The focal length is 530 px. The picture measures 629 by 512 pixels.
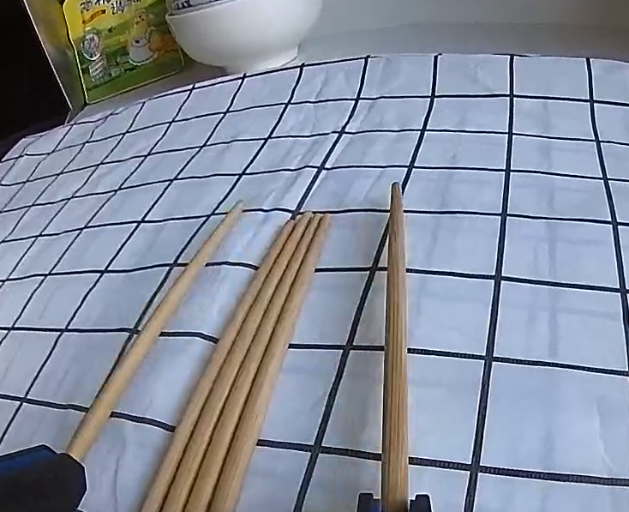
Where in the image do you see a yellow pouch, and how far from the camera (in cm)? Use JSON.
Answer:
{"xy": [118, 19], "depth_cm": 50.4}

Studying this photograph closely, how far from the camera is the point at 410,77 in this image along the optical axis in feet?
1.041

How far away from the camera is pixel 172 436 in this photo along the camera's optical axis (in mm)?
159

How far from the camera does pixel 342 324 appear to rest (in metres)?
0.183

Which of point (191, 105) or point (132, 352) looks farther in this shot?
point (191, 105)

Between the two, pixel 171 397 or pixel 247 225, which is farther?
pixel 247 225

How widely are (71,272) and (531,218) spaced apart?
0.750 ft

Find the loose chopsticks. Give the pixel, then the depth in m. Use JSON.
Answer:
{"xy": [225, 409], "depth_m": 0.162}

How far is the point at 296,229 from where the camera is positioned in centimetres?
23.1

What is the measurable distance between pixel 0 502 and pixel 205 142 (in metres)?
0.265

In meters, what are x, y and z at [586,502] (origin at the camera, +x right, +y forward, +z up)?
(0.071, 0.112, -0.062)

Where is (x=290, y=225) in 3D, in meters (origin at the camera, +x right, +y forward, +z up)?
(-0.010, 0.234, 0.013)

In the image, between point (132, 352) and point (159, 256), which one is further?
point (159, 256)

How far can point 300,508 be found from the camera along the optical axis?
134 mm

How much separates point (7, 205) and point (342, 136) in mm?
282

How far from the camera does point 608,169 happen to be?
0.739 ft

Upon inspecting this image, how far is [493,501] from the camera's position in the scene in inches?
4.75

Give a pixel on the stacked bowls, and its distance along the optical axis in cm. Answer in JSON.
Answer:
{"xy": [251, 15], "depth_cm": 38.1}

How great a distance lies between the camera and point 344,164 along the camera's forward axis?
272 mm

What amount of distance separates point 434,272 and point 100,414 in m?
0.132
